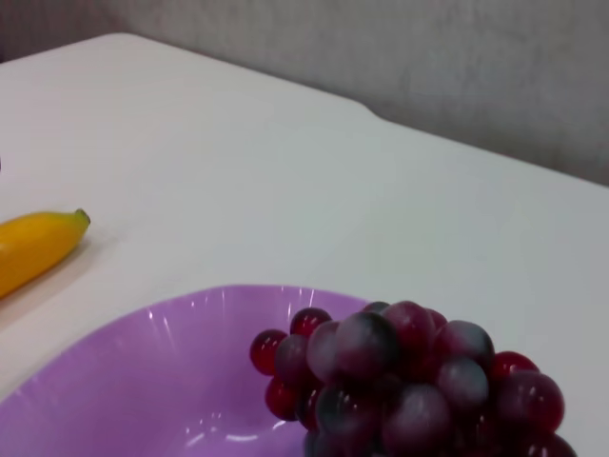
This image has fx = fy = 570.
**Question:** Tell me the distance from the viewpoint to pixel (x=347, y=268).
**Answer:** About 0.380 meters.

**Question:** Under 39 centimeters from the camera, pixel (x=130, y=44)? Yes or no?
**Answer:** No.

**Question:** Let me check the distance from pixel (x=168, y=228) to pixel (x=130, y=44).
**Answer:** The distance is about 0.458 meters.

